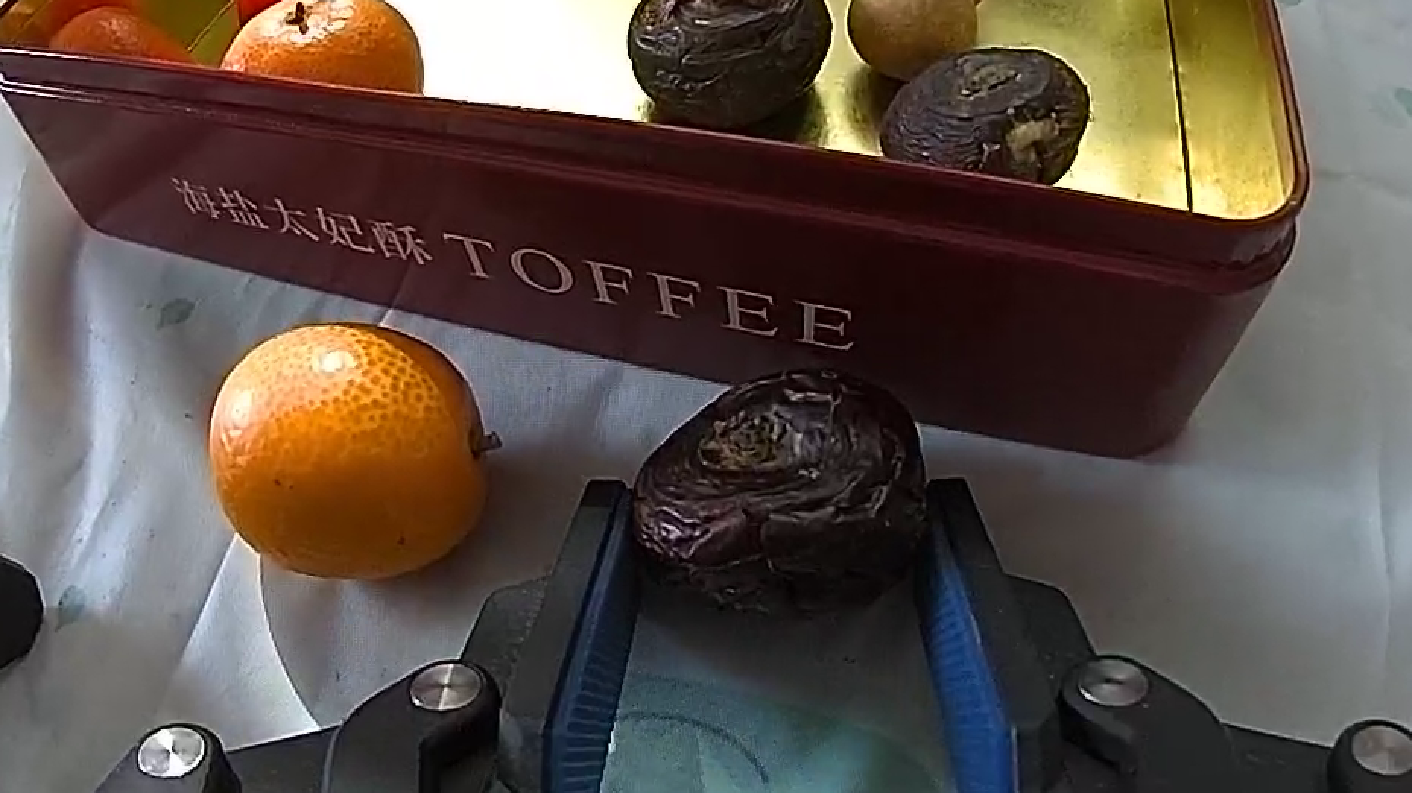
Q1. Packing a shelf left to right in the order shown in the photo, does the dark wrinkled fruit seen at (x=791, y=497) go in after or before the small dark fruit seen at (x=1009, y=113)?
A1. before

Q2. Suppose a caption reads 'the small dark fruit seen at (x=1009, y=113) appears on the right side of the dark wrinkled fruit seen at (x=791, y=497)'. Is the caption in error?
A2. no

Q3. For a loop over y counting down from height-1 in top-left-origin pixel coordinates, which is reached first, the small dark fruit seen at (x=1009, y=113) or the dark wrinkled fruit seen at (x=791, y=497)?
A3. the dark wrinkled fruit

Q4. If objects were handed over in order from the top of the image to the bottom, which of the dark wrinkled fruit seen at (x=791, y=497) or the small dark fruit seen at (x=1009, y=113) would be handed over last?
A4. the dark wrinkled fruit

